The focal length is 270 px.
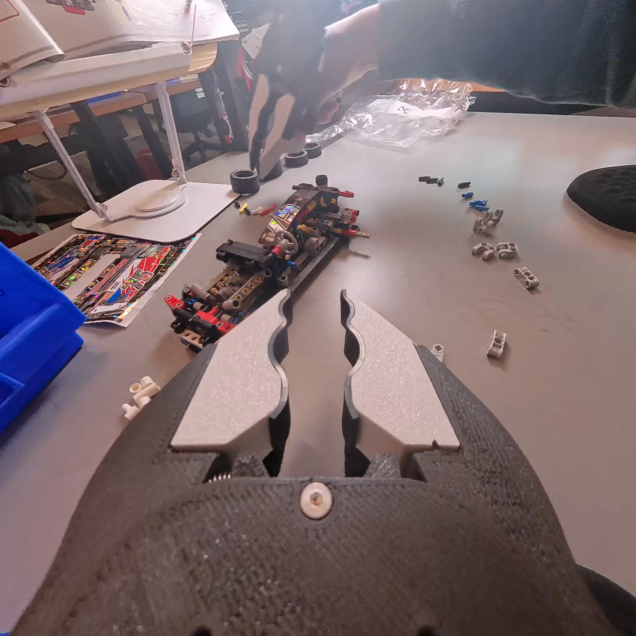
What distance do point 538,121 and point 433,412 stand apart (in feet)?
2.319

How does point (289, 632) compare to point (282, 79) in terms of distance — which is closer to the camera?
point (289, 632)

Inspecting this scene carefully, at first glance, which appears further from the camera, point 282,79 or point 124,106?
point 124,106

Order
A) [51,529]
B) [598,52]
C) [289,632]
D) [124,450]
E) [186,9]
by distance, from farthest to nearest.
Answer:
[186,9]
[598,52]
[51,529]
[124,450]
[289,632]

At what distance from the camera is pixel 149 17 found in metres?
0.292

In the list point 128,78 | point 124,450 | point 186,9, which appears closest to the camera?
point 124,450

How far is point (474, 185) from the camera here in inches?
14.39

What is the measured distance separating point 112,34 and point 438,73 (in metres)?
0.341

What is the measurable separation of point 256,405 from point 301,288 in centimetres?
19.6

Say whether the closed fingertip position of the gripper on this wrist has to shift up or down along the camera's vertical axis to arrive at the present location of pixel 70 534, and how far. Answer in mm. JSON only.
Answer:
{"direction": "down", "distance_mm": 54}

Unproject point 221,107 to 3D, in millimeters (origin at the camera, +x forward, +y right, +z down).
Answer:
(513, -185, -404)

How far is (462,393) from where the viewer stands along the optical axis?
77 millimetres

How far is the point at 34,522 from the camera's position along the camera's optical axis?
15.2cm

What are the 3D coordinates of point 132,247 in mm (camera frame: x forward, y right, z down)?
(344, -240, -91)

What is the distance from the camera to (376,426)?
0.222 ft

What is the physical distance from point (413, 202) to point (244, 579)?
391 millimetres

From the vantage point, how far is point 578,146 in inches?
16.37

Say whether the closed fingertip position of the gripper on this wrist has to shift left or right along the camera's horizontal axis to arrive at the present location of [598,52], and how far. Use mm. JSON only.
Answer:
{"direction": "right", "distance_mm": 222}

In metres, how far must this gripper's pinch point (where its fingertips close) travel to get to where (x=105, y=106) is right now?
1.586

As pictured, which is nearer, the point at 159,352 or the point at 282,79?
the point at 159,352

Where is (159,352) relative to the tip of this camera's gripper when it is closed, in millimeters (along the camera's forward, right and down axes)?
(73, -134, 44)

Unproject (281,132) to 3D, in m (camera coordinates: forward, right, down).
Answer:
(0.317, -0.043, -0.221)

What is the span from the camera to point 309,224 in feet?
0.987

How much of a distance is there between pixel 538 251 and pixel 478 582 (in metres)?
0.314

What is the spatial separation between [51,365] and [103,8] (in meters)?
0.345

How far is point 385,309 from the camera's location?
234 mm

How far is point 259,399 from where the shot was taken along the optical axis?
0.075 m
